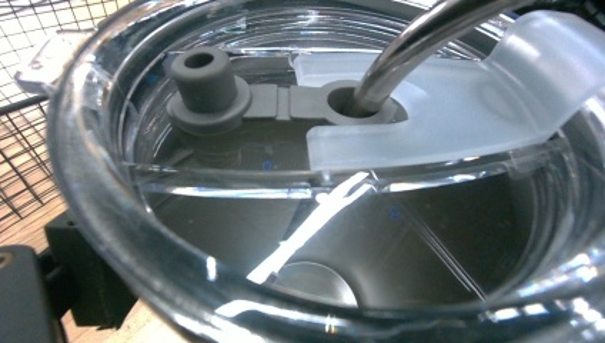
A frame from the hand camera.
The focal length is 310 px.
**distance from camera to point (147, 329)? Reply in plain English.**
16.7 cm from the camera.

